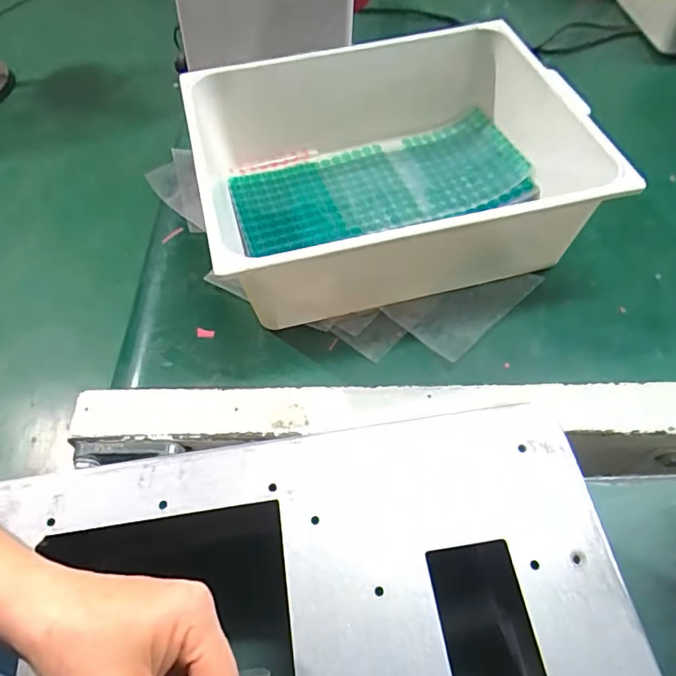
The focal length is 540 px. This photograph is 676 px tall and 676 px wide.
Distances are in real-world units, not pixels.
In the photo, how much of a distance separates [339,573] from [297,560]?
0.073 feet

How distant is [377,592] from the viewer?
266mm

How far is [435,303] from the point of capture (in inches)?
20.47

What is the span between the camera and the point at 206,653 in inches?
8.43

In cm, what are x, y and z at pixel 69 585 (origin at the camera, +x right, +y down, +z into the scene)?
(-11.2, 10.4, 22.5)

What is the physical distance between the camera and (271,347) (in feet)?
1.643

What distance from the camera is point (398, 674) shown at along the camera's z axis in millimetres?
248

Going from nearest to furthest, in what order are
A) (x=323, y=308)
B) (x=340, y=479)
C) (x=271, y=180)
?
(x=340, y=479), (x=323, y=308), (x=271, y=180)

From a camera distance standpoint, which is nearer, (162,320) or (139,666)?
(139,666)

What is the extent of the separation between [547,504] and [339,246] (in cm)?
22.6

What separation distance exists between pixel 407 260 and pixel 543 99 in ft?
0.790

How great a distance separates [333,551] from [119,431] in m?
0.256

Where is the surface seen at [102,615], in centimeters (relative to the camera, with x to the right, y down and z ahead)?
(-9.3, 11.0, 21.2)

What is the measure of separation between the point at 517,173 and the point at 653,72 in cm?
42.9

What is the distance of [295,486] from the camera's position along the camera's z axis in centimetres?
29.5

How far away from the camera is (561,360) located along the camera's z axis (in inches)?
18.87

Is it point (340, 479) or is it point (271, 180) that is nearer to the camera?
point (340, 479)

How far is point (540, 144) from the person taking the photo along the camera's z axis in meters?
0.543

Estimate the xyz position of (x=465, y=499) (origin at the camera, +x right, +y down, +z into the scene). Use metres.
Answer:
(0.069, 0.087, 0.289)

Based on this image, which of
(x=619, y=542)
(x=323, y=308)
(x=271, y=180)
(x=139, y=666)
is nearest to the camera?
(x=139, y=666)

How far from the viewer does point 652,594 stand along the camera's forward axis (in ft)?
1.266

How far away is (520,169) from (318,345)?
0.290m

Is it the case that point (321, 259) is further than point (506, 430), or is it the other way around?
point (321, 259)
